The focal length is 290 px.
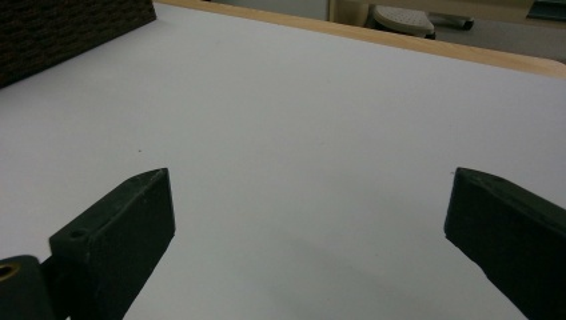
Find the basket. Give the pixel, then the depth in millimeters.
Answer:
[67,26], 402 millimeters

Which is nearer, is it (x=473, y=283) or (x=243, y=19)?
(x=473, y=283)

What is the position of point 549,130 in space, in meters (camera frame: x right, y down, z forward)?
(0.242, -0.027, 0.261)

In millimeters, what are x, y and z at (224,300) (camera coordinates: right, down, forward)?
(-35, 85, 173)

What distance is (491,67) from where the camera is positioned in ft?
1.119

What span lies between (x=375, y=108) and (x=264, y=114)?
0.114 metres

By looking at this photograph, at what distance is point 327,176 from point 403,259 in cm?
8.3

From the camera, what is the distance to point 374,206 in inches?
8.45

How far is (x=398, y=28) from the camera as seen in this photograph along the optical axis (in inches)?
65.22

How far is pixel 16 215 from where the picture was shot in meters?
0.227

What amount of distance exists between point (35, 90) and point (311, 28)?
405 mm

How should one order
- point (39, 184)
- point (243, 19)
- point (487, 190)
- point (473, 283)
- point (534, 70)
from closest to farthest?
point (487, 190)
point (473, 283)
point (39, 184)
point (534, 70)
point (243, 19)

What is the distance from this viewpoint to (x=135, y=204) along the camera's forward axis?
0.075 meters

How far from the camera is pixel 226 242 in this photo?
201 mm

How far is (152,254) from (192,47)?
1.332 feet

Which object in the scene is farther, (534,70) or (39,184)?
(534,70)

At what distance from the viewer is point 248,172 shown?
0.245 m

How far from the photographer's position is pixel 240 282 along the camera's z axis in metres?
0.181
